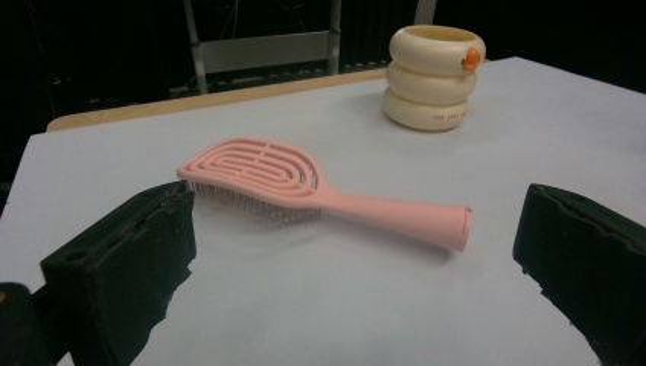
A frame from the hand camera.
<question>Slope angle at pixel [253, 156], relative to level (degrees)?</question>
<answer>roughly 5 degrees</answer>
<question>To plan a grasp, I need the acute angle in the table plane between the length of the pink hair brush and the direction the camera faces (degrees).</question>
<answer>roughly 70 degrees</answer>
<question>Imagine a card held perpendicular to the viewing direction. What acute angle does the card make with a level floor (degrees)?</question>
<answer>roughly 54 degrees</answer>
